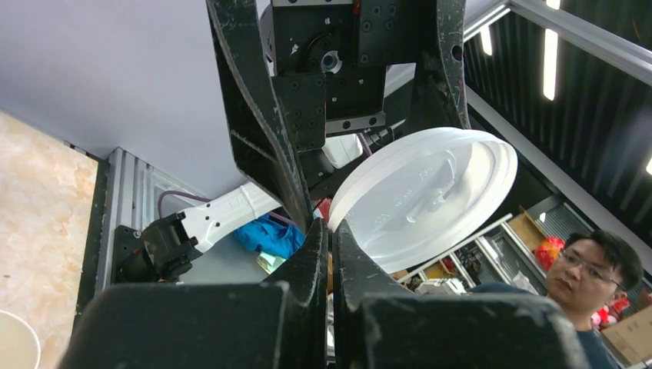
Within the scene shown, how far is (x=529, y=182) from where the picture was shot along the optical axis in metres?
4.289

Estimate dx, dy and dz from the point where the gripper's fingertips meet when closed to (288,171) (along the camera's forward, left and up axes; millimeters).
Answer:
(4, 20, 25)

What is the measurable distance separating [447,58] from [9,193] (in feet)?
1.995

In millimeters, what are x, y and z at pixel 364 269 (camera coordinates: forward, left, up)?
(90, -9, -23)

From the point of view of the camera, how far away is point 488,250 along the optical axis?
3.869 meters

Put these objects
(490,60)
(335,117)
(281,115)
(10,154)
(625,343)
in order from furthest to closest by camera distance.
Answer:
(490,60), (625,343), (10,154), (335,117), (281,115)

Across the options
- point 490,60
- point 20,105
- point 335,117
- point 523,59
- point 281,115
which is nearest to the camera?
point 281,115

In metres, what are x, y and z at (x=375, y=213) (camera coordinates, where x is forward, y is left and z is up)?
(0.161, -0.021, -0.014)

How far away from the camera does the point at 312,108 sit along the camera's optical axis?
0.209 m

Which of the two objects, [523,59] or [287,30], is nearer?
[287,30]

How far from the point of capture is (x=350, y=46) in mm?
208

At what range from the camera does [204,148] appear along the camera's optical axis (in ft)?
2.665

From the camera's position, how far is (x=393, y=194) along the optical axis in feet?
0.514

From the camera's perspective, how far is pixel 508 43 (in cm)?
393.0

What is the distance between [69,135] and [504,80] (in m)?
4.785

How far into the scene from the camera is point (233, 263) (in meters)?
0.851

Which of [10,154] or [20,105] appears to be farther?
[20,105]

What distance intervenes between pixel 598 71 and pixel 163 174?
12.640 ft

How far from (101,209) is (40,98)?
0.778ft

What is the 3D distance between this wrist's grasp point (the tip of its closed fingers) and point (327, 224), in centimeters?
1.1

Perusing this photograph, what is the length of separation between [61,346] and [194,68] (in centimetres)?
51.1

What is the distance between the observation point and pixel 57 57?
57.3cm

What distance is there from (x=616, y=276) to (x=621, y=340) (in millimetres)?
2363

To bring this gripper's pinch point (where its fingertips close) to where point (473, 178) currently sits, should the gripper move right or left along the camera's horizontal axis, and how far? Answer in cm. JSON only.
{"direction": "right", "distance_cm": 7.0}

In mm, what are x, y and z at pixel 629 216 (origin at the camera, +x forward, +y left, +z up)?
(3623, -3286, -351)

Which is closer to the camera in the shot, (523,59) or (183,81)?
(183,81)

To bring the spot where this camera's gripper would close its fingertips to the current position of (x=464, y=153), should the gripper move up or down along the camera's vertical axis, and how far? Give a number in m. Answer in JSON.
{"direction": "up", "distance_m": 0.034}
